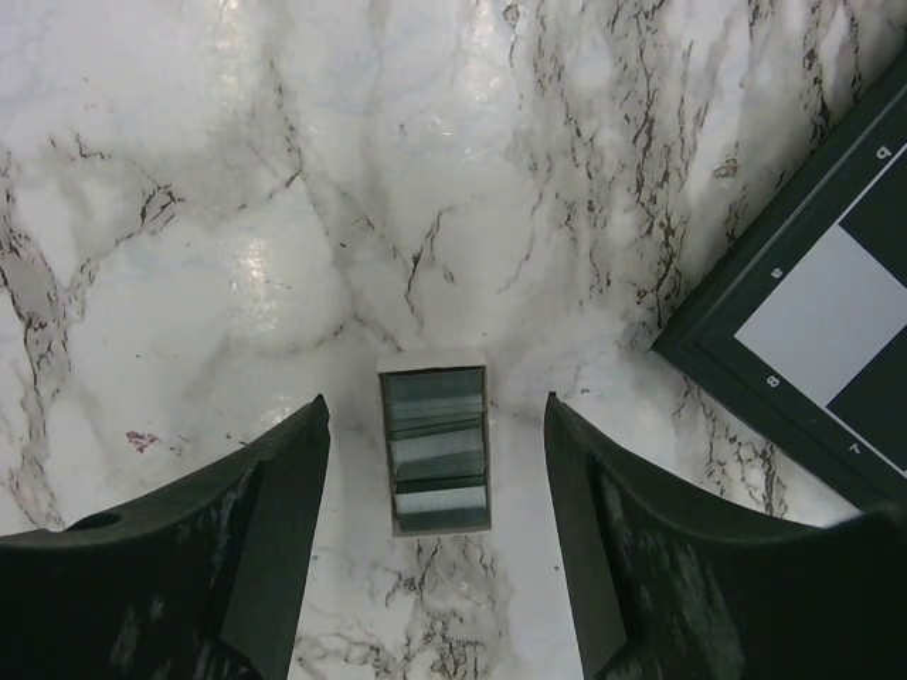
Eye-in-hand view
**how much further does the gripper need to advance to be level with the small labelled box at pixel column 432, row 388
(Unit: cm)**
0.6 centimetres

